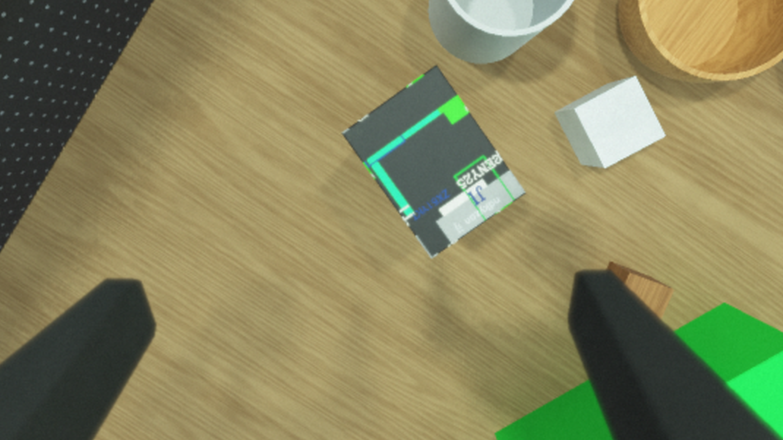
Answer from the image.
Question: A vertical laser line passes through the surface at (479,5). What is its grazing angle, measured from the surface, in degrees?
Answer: 90

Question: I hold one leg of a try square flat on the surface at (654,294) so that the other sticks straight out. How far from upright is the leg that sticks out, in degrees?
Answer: 0

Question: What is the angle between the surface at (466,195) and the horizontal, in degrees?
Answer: 0

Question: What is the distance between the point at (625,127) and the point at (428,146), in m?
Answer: 0.179

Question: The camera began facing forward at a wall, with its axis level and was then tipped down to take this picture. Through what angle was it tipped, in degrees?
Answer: 80

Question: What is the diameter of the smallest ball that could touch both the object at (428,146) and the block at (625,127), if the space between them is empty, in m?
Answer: 0.073

